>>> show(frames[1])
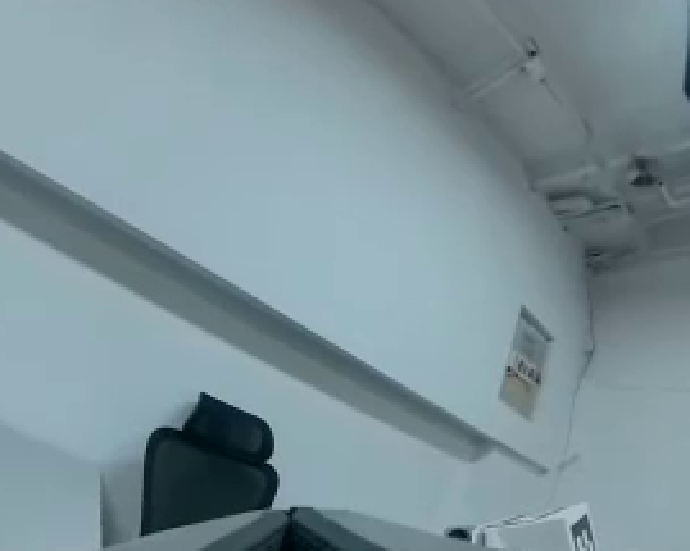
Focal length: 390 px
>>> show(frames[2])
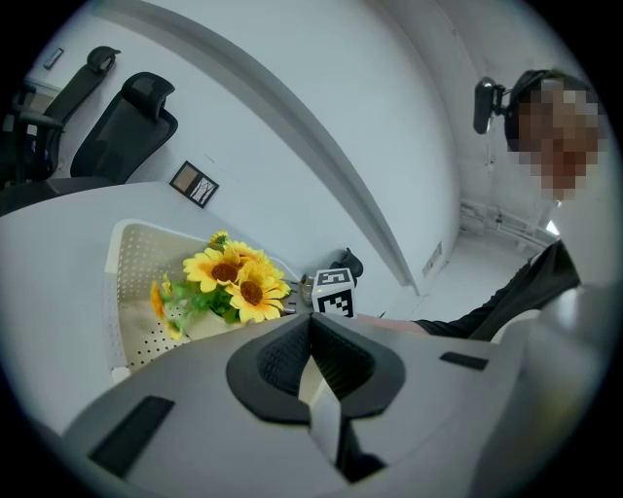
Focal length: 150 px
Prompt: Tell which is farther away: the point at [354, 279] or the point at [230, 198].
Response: the point at [354, 279]

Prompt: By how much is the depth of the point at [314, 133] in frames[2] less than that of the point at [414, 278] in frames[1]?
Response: 87cm

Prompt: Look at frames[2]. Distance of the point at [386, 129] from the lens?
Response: roughly 74cm

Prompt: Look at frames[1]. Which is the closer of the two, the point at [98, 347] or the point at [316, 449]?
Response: the point at [98, 347]

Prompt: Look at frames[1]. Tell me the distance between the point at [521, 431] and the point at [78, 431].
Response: roughly 204cm

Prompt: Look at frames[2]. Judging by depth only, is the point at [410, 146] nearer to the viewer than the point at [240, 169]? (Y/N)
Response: N

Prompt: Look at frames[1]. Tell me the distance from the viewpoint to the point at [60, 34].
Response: roughly 93cm

